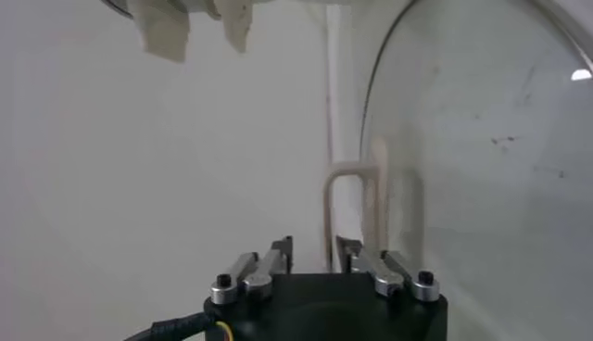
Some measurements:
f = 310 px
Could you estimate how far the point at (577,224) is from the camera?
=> 0.099 m
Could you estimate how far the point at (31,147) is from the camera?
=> 0.563 m
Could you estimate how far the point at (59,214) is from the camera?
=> 0.587 m
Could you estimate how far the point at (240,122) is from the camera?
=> 0.580 m
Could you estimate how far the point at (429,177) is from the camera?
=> 0.196 m
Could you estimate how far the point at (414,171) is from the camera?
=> 0.217 m
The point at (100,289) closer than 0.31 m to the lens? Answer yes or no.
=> no
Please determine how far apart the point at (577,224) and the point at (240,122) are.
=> 0.534 m
